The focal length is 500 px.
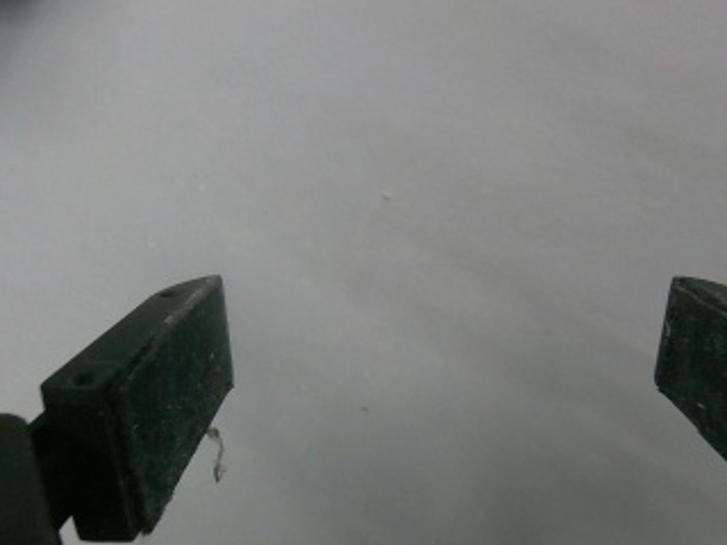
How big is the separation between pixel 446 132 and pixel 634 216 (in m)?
0.06

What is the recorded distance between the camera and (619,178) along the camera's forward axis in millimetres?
126

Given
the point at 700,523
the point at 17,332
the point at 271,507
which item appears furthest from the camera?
the point at 17,332

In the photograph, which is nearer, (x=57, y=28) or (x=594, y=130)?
(x=594, y=130)

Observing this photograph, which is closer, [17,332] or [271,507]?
[271,507]

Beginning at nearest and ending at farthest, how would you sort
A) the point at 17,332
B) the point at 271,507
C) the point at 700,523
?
the point at 700,523
the point at 271,507
the point at 17,332

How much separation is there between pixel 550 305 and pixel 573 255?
0.01m

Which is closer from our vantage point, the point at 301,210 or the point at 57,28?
the point at 301,210

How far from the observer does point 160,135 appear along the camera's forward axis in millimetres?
161

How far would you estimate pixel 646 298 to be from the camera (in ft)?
0.40

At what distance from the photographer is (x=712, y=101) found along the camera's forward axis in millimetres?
122

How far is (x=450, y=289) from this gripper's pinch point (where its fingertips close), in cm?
2.2

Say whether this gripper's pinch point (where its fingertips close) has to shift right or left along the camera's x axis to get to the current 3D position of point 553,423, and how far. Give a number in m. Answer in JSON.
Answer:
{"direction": "right", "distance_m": 0.030}

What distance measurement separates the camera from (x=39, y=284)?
16.3cm

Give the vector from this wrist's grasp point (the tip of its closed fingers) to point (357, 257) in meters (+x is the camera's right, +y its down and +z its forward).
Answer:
(-0.019, -0.011, 0.029)

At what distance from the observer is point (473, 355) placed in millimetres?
129

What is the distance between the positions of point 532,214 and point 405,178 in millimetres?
37

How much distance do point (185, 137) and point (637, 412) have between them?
0.15 meters

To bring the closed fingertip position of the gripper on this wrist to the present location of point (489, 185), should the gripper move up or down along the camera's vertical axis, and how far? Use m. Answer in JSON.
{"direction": "up", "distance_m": 0.031}

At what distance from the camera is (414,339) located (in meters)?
0.13

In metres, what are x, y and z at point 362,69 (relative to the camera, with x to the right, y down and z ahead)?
(0.000, -0.061, 0.148)

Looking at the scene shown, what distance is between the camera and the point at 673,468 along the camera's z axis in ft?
0.37

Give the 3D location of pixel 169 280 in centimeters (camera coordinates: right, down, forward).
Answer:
(-5.8, 0.2, 15.3)

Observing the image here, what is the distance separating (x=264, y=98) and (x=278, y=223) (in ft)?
0.13

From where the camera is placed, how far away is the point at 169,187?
158 millimetres

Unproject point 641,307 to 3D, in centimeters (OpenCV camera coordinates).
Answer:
(7.1, 0.9, 12.0)

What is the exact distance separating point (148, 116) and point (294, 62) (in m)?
0.05
